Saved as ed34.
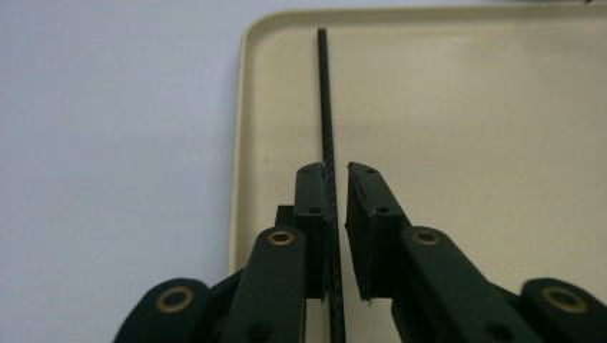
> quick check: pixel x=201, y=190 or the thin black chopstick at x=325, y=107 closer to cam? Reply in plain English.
Of pixel x=201, y=190 and the thin black chopstick at x=325, y=107, the camera is closer to pixel x=201, y=190.
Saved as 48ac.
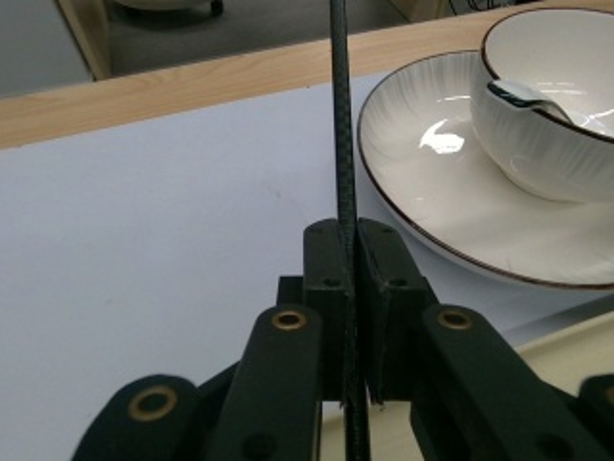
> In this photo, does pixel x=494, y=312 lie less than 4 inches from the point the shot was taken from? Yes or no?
no
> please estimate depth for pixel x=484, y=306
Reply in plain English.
The estimated depth of pixel x=484, y=306 from the camera is 7.7 inches.
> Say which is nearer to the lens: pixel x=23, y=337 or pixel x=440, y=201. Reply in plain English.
Between pixel x=23, y=337 and pixel x=440, y=201, the one that comes first in depth is pixel x=23, y=337.
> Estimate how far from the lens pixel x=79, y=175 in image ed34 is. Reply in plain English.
The z-distance from the camera to pixel x=79, y=175 in image ed34 is 5.3 inches.
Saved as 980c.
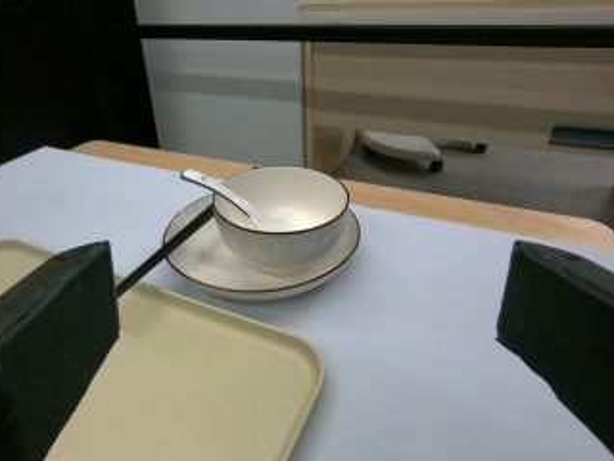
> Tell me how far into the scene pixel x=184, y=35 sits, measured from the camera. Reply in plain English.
Pixel x=184, y=35 sits 50.4 inches from the camera.
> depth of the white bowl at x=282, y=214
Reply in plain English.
The distance from the camera to the white bowl at x=282, y=214 is 15.4 inches.
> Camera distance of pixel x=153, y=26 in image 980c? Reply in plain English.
The camera's distance to pixel x=153, y=26 in image 980c comes out to 51.6 inches.
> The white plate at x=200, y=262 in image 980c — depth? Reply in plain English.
The estimated depth of the white plate at x=200, y=262 in image 980c from the camera is 14.9 inches.
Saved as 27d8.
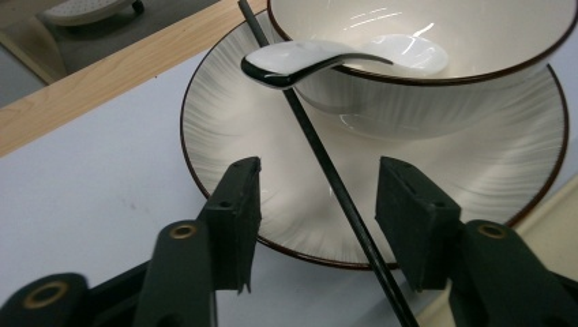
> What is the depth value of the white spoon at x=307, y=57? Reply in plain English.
The distance from the camera to the white spoon at x=307, y=57 is 3.1 inches.
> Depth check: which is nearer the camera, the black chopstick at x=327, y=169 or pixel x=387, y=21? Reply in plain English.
For the black chopstick at x=327, y=169 versus pixel x=387, y=21, closer to the camera is the black chopstick at x=327, y=169.
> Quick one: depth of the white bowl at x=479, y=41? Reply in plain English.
From the look of it, the white bowl at x=479, y=41 is 5.5 inches from the camera.
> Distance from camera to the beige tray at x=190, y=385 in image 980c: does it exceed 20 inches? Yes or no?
no
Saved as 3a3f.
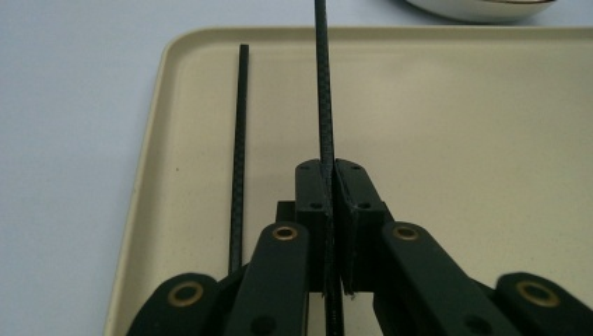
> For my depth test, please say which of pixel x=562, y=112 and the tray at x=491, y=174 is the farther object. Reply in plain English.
Seen from the camera, of pixel x=562, y=112 and the tray at x=491, y=174 the further one is pixel x=562, y=112.
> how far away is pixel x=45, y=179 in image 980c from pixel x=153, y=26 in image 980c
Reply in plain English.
A string stretched from pixel x=153, y=26 in image 980c to pixel x=45, y=179 in image 980c would measure 38.3 inches.
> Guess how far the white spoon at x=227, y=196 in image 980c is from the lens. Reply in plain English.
Seen from the camera, the white spoon at x=227, y=196 in image 980c lies at a depth of 13.9 inches.
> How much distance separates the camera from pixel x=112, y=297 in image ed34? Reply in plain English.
Relative to the camera, pixel x=112, y=297 in image ed34 sits at a depth of 4.3 inches.
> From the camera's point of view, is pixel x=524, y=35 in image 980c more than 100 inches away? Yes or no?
no
